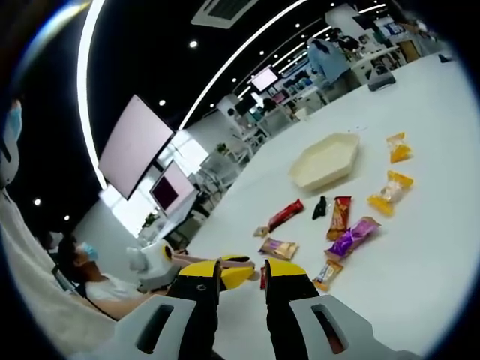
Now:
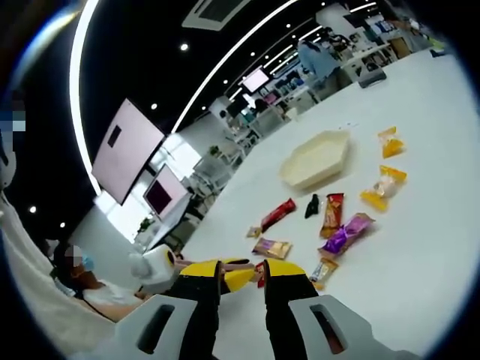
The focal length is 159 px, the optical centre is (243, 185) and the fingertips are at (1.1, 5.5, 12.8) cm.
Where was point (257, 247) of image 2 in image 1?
[264, 247]
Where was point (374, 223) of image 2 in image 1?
[380, 228]
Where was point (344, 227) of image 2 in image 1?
[351, 230]
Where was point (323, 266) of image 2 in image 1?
[329, 268]
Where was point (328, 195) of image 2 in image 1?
[336, 198]
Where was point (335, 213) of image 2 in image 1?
[342, 216]
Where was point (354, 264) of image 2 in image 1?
[359, 267]
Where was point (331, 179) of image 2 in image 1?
[340, 182]
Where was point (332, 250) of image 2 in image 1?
[338, 252]
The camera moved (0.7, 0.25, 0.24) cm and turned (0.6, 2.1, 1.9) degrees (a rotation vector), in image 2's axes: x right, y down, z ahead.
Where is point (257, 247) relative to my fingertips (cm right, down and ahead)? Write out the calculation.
Match in image 1: (264, 247)
Lens distortion: small
With the camera's turn undone = (264, 247) rotated by (-0.6, -2.1, -1.9) degrees = (260, 248)
Parallax in x = 260 − 257 = 3 px, too small to triangulate
Estimated depth ≈ 28.5 cm
Right of the camera ≈ 2.8 cm
Down from the camera ≈ 11.8 cm
From the fingertips = (right, down, depth) − fingertips = (2.8, 11.8, 28.5) − (1.1, 5.5, 12.8) = (1.7, 6.3, 15.7) cm
Would the fingertips close on that exact spot? no
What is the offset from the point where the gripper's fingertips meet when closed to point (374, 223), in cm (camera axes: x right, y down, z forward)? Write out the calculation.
Match in image 1: (380, 228)
Lens distortion: too large to triangulate
Estimated depth ≈ 15.4 cm
Right of the camera ≈ 17.6 cm
Down from the camera ≈ 5.1 cm
From the fingertips = (right, down, depth) − fingertips = (17.6, 5.1, 15.4) − (1.1, 5.5, 12.8) = (16.5, -0.4, 2.6) cm
Would the fingertips close on that exact spot? no
